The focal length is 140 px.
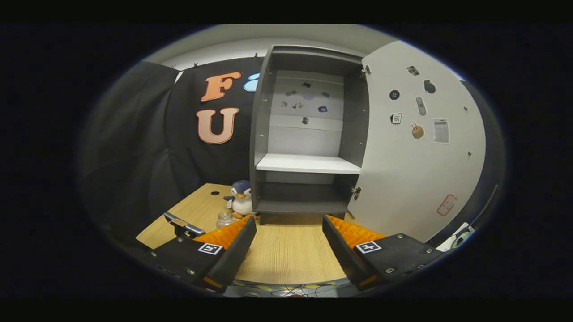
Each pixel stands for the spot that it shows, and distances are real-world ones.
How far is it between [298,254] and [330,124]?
2.283 feet

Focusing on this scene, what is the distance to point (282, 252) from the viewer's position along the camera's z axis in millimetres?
369

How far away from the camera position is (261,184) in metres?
0.572

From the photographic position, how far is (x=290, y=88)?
58.8cm

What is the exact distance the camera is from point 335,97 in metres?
0.601

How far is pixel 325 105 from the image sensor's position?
2.045 ft

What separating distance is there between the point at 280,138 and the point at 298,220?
1.527 feet

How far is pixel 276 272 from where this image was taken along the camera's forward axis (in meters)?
0.281

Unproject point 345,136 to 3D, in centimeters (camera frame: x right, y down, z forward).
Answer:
(28.8, -19.8, 59.6)

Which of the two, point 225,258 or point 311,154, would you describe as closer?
point 225,258

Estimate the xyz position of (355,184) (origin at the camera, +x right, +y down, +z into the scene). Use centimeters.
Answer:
(26.2, 5.5, 47.0)

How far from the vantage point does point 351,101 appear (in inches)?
19.38

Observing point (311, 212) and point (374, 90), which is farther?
point (311, 212)

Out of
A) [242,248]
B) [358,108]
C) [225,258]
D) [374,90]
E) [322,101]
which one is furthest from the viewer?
[322,101]

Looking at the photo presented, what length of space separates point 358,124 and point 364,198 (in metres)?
0.330

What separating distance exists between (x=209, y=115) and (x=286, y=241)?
952 mm

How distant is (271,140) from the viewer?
2.268 ft

